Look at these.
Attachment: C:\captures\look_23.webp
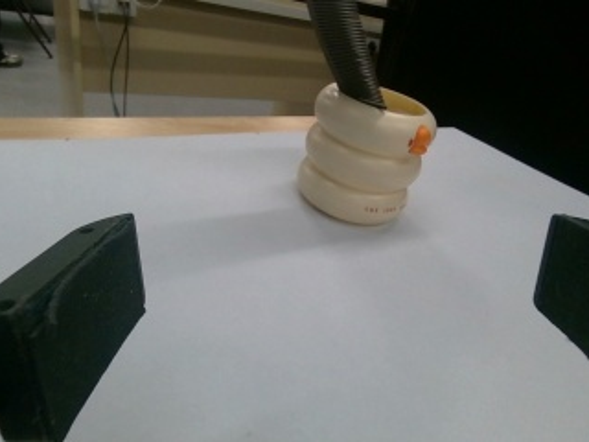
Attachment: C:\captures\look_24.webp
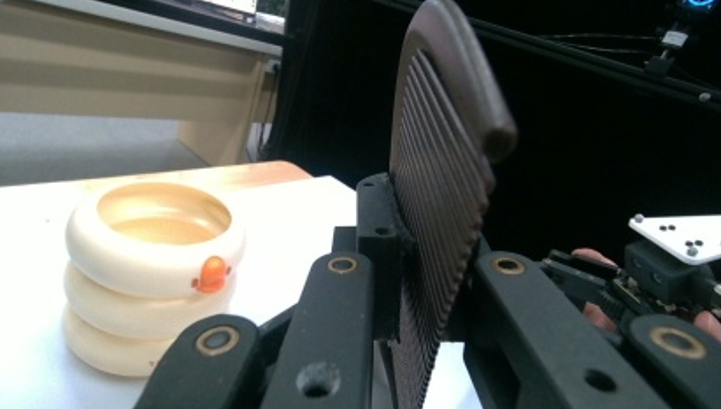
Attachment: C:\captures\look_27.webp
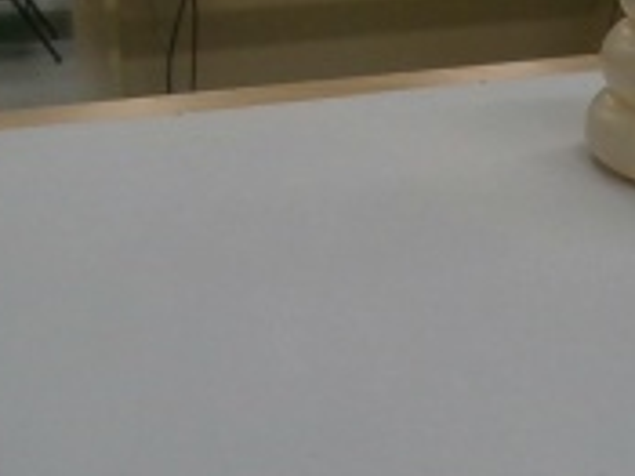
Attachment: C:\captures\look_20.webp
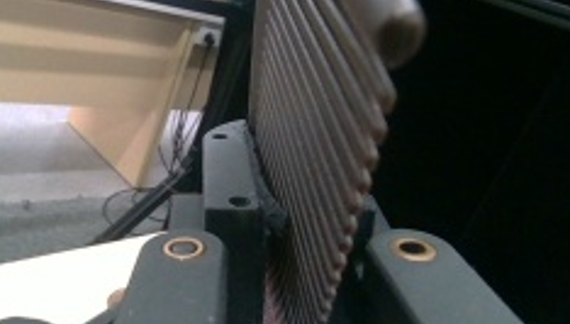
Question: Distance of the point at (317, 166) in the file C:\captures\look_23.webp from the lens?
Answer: 13.3 inches.

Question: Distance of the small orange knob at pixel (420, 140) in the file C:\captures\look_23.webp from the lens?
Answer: 12.0 inches.

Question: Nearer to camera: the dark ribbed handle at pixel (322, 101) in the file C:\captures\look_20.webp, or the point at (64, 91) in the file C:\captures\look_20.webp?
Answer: The dark ribbed handle at pixel (322, 101) in the file C:\captures\look_20.webp.

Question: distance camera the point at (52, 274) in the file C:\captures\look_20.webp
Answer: 16.8 inches.

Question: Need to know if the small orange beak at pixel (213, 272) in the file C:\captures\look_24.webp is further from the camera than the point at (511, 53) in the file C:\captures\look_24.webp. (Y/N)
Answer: N.

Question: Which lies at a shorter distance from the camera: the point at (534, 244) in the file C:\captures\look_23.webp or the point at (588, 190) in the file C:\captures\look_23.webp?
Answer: The point at (534, 244) in the file C:\captures\look_23.webp.

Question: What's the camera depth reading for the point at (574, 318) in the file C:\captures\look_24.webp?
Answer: 2.4 inches.

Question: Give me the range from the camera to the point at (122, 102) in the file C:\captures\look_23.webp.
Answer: 58.8 inches.

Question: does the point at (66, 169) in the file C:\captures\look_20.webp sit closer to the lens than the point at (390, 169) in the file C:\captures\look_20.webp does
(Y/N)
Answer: N.

